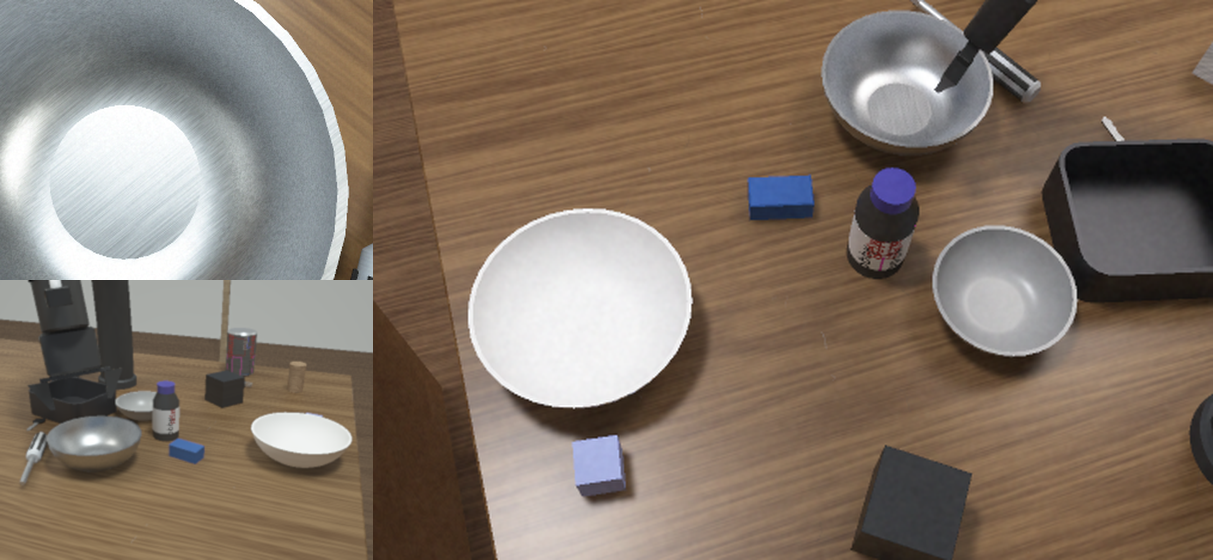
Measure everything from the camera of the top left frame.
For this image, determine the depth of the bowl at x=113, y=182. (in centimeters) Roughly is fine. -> 23 cm.
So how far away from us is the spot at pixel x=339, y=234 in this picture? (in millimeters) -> 187 mm.
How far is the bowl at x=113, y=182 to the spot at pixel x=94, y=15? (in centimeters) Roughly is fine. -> 6 cm.
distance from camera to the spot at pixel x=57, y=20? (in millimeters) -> 217 mm.
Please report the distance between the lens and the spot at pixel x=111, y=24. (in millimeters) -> 221 mm.
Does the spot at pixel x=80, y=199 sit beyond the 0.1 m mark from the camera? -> Yes.
